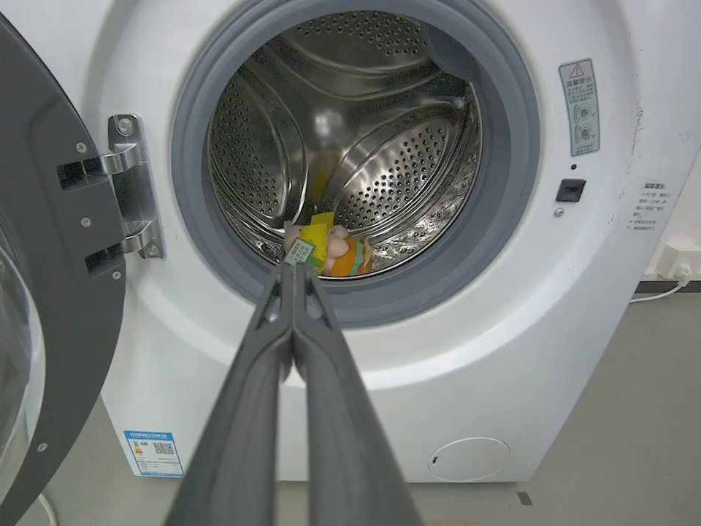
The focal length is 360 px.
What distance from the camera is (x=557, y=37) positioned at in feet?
0.97

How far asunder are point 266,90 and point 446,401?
0.58m

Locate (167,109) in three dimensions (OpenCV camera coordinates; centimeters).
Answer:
(-16.0, -13.4, 28.8)

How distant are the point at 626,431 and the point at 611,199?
574 mm

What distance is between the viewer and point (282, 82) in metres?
0.62

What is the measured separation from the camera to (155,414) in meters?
0.44

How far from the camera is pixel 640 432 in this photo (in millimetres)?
712

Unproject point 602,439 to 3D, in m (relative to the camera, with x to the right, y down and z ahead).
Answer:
(0.449, 0.316, 0.692)

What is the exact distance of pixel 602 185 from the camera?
0.36m

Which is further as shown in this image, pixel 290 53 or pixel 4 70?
pixel 290 53

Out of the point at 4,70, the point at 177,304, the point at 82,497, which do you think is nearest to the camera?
the point at 4,70

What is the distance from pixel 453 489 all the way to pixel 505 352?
0.29 meters

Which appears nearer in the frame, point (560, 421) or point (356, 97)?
point (560, 421)

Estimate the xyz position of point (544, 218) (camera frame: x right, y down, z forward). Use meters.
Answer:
(0.188, -0.044, 0.376)

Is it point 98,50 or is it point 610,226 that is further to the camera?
point 610,226

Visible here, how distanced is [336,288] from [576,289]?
0.856 feet

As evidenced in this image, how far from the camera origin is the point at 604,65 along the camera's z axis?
1.011 ft

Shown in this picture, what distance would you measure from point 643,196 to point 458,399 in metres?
0.29

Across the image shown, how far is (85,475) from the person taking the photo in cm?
52.4

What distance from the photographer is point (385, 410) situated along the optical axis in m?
0.47

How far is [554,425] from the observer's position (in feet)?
1.68

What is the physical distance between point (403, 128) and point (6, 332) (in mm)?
659

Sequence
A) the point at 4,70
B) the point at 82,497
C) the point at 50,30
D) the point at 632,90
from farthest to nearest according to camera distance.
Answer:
the point at 82,497 > the point at 632,90 > the point at 50,30 > the point at 4,70
